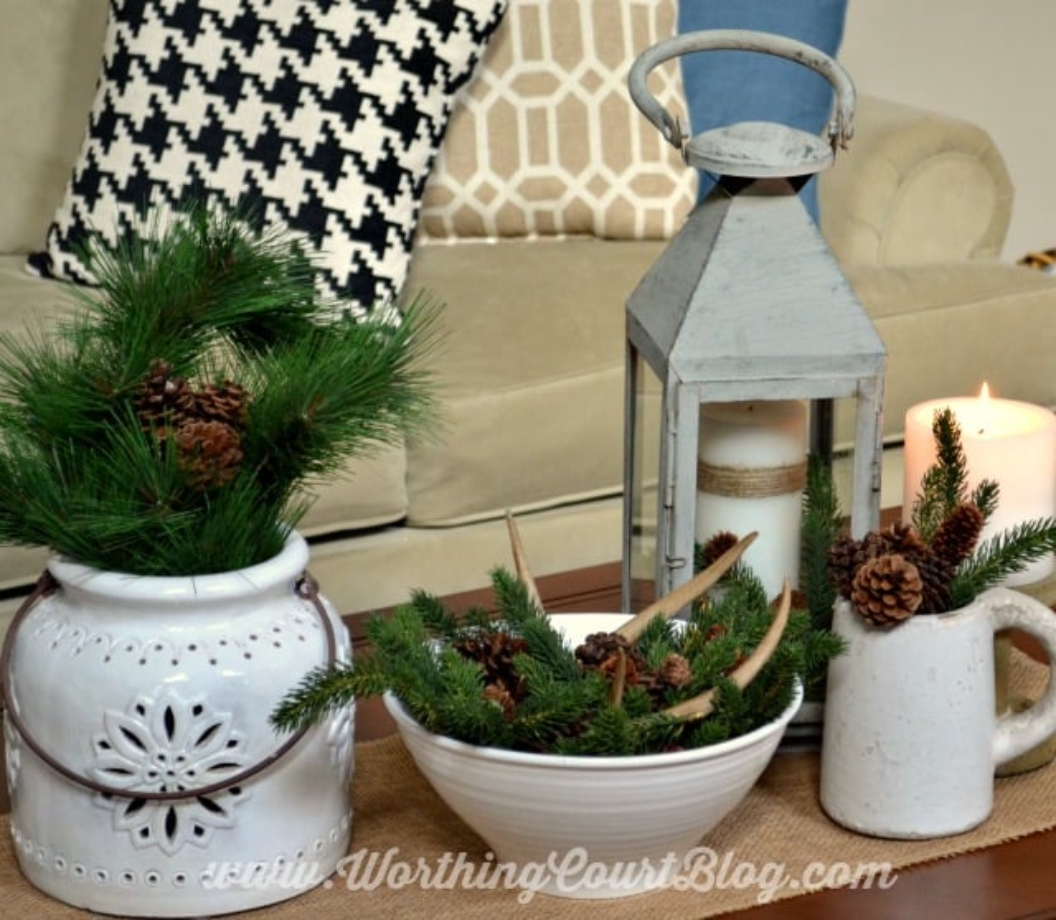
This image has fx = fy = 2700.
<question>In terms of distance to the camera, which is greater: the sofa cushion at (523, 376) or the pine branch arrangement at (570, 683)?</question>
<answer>the sofa cushion</answer>
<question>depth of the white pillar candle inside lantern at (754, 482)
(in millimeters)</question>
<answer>1894 mm</answer>
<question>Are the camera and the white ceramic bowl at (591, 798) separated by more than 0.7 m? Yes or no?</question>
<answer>yes</answer>
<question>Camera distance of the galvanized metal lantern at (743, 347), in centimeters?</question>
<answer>181.2 cm</answer>
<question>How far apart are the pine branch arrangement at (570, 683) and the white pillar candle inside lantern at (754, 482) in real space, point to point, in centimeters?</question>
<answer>29.5 cm</answer>
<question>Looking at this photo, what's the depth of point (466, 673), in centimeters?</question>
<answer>162.9 cm</answer>
